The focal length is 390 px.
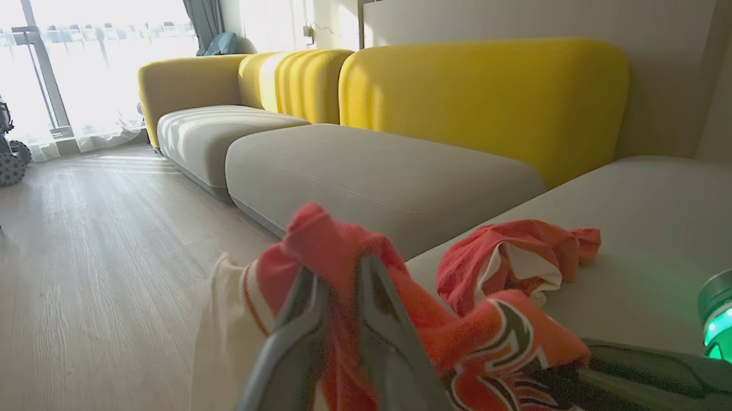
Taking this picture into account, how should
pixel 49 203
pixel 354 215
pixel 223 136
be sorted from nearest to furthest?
pixel 354 215, pixel 223 136, pixel 49 203

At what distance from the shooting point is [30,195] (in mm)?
2256

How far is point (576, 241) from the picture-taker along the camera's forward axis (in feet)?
1.691

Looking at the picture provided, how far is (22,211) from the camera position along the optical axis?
78.65 inches

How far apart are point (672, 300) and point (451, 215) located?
1.522ft

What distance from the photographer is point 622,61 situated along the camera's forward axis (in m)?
1.140

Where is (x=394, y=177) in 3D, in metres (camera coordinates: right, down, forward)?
(0.071, -0.074, 1.025)

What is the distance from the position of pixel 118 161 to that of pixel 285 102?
5.204ft

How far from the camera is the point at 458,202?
0.922m

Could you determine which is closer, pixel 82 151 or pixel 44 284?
pixel 44 284

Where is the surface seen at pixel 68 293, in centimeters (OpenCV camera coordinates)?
(-99.5, 29.5, 124.0)

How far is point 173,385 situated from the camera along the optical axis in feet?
2.831

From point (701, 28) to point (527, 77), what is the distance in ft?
1.471

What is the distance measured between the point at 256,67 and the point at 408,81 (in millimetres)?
1443

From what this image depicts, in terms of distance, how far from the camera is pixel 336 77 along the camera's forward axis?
200.2 centimetres

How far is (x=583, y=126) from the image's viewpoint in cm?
114.2

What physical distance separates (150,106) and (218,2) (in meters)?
1.576

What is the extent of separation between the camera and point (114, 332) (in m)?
1.044

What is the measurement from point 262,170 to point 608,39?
120.6cm

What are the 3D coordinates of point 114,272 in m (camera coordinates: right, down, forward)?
(-0.910, 0.241, 1.356)

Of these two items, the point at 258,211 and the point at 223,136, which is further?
the point at 223,136

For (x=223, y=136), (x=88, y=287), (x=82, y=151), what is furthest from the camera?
(x=82, y=151)

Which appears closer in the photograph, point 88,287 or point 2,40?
point 88,287
